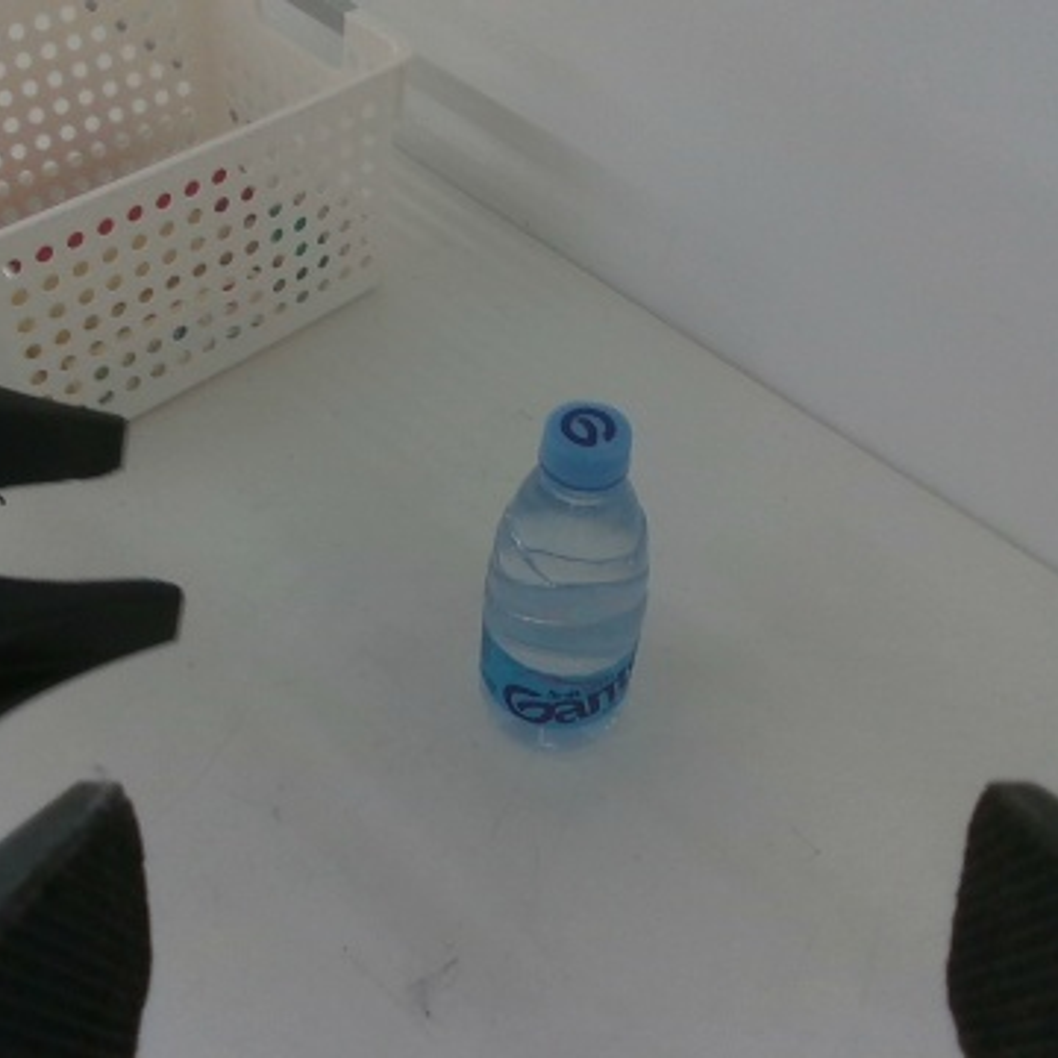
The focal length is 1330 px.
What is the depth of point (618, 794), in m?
0.548
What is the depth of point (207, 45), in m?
0.767
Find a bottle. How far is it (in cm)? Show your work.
Pixel: (562, 603)
Edge pixels: (487, 567), (645, 583)
Size in pixels = sqrt((645 - 487)**2 + (583 - 567)**2) = 159 px
Actual size ~ 6.0 cm
Depth = focal length * actual size / size in pixels = 1330 * 6.0 / 159 = 50.2 cm
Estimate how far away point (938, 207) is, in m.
0.589
